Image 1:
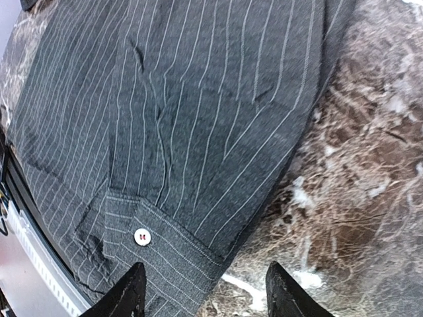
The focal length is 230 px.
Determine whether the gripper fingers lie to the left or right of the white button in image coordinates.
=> Right
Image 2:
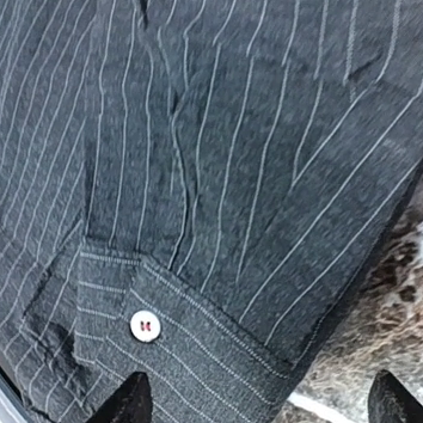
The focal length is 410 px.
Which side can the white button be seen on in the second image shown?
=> Left
